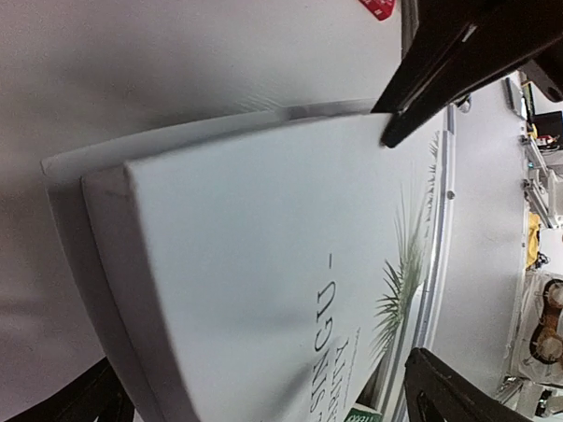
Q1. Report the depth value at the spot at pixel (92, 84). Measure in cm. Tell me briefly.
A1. The spot at pixel (92, 84) is at a depth of 16.2 cm.

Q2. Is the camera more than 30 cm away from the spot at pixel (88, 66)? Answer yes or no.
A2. no

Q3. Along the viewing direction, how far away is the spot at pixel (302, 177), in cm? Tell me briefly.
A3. The camera is separated from the spot at pixel (302, 177) by 7.1 cm.

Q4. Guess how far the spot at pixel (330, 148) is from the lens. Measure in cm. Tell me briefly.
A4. The z-distance from the camera to the spot at pixel (330, 148) is 7.9 cm.

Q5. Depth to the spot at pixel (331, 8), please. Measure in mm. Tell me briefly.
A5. Relative to the camera, the spot at pixel (331, 8) sits at a depth of 278 mm.

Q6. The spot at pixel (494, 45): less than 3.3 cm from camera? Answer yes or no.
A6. no

